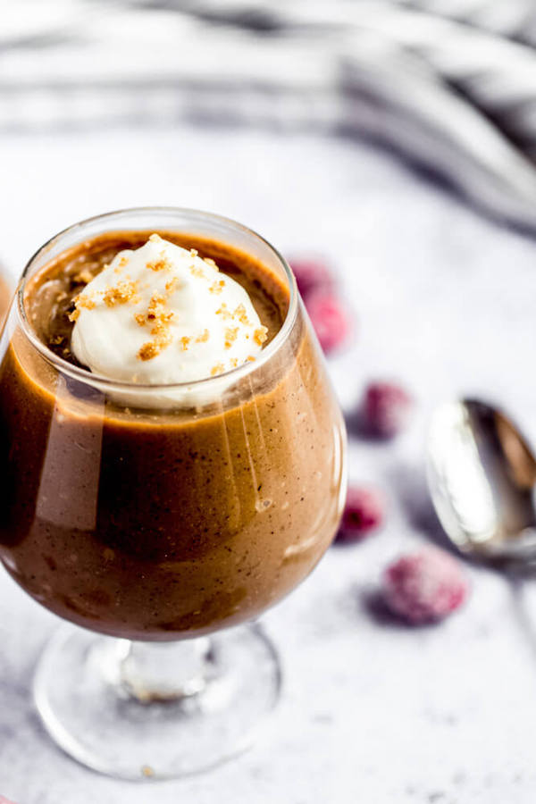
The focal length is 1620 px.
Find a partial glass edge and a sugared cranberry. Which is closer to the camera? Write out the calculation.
Partial glass edge: at (171, 386), depth ≈ 28.6 cm
Sugared cranberry: at (424, 586), depth ≈ 36.1 cm
Compare the depths: 28.6 < 36.1
Answer: partial glass edge
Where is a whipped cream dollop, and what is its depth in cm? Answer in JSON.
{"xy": [164, 318], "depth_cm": 29.5}
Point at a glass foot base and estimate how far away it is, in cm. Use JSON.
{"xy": [152, 717], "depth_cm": 35.4}
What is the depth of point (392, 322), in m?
0.45
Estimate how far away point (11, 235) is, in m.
0.47
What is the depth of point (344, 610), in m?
0.37
